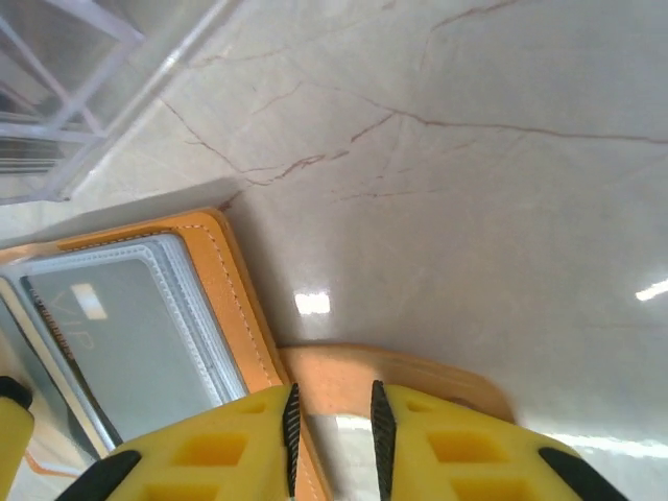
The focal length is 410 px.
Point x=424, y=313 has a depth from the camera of 9.1 cm.
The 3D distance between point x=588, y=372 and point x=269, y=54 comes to 9.0 cm.
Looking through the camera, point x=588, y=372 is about 8.2 cm away.
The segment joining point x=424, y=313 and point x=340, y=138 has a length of 4.2 cm.
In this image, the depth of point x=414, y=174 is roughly 7.9 cm.
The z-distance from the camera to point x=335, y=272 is 9.5 cm.
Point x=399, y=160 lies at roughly 7.9 cm from the camera.
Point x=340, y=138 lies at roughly 8.1 cm from the camera.
